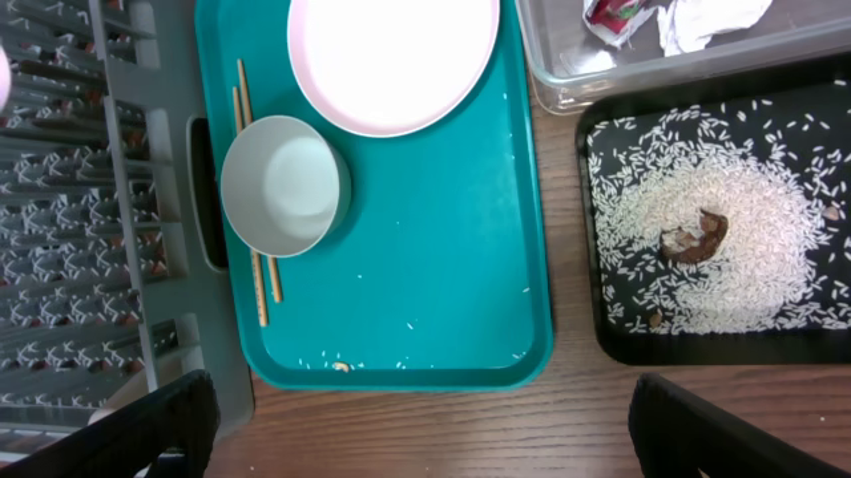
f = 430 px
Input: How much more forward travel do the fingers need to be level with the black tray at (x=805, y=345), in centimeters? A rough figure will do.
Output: about 17 centimeters
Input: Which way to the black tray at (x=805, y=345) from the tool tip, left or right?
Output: right
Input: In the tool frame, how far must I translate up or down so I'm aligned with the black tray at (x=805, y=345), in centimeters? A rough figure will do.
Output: down 12 centimeters
